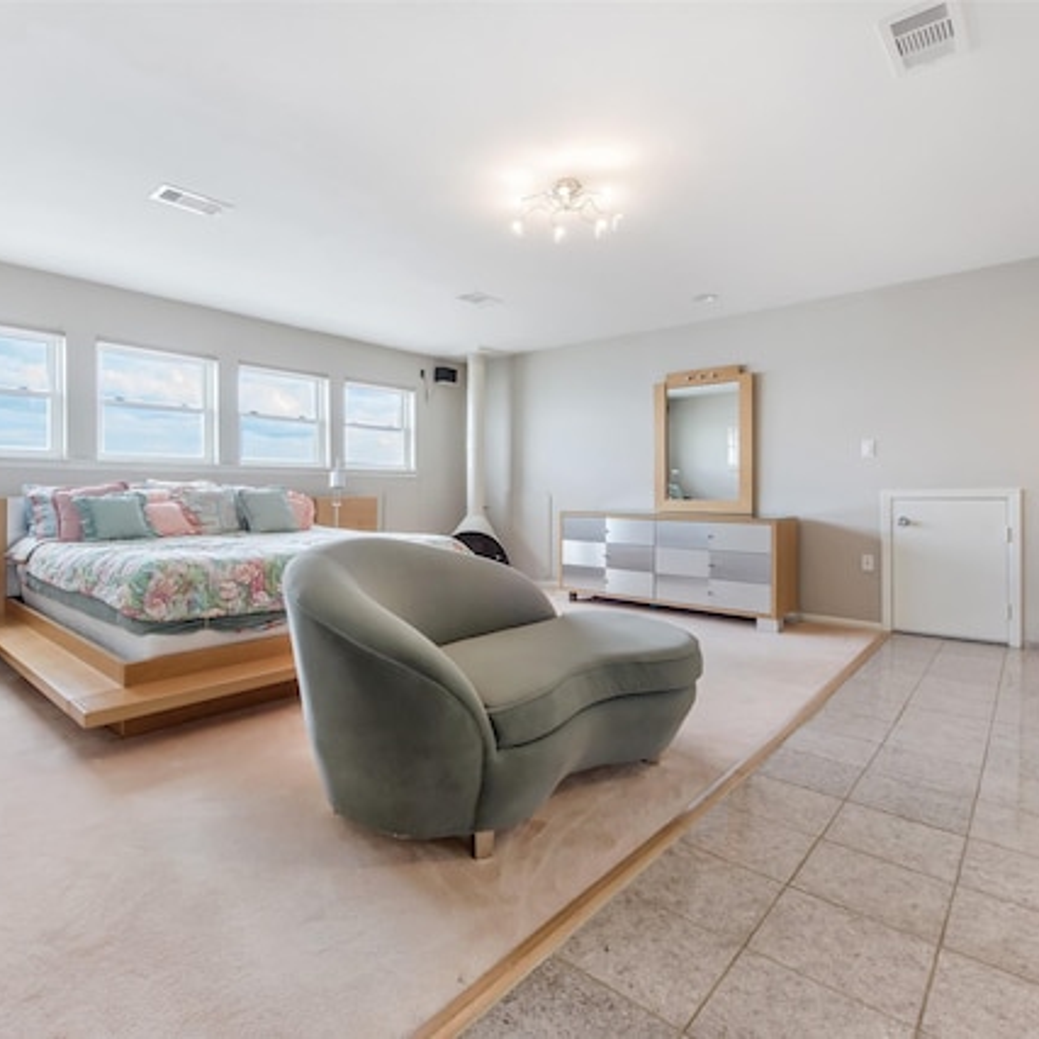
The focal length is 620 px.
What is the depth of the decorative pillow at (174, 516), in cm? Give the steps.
Endpoints: (145, 504), (198, 533)
Physical size ≈ 39.6 cm
Size in pixels = √((198 - 145)² + (533 - 504)²) = 60 px
Distance = focal length × physical size / size in pixels = 620 × 39.6 / 60 = 409.2 cm
